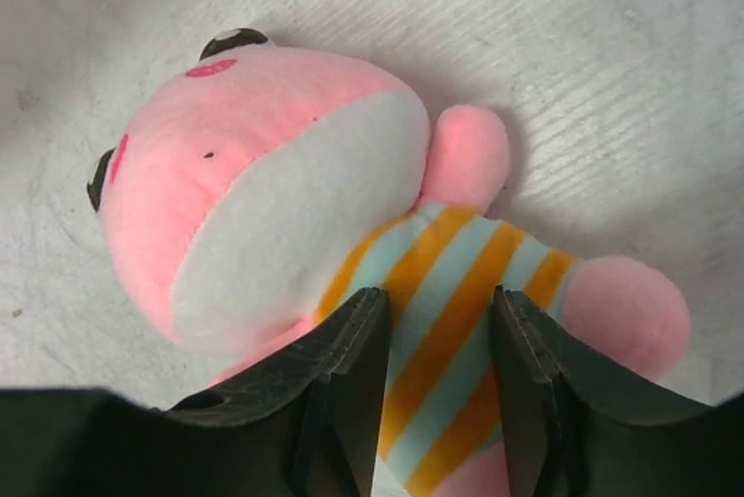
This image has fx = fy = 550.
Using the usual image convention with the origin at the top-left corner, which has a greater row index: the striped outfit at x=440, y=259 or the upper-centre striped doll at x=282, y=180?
The striped outfit.
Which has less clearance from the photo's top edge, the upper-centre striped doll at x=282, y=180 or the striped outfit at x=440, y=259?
The upper-centre striped doll.
